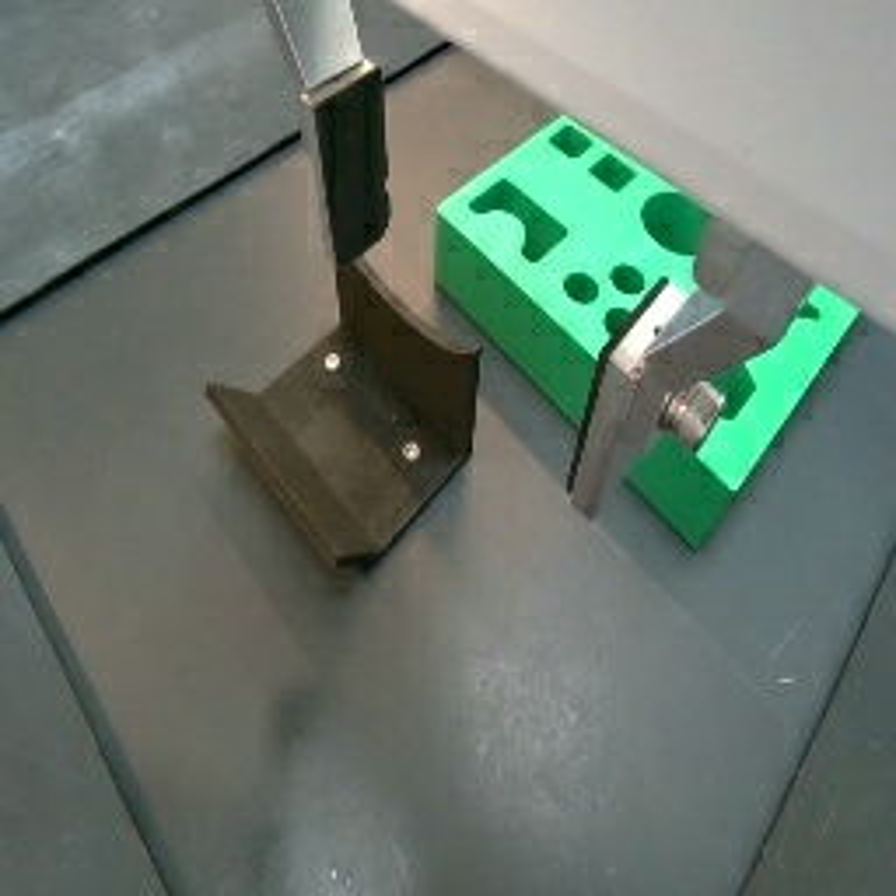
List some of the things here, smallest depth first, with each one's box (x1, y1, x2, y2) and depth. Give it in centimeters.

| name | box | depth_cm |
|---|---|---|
| black plastic bracket | [206, 262, 480, 564] | 34.7 |
| green block with holes | [438, 119, 858, 546] | 36.8 |

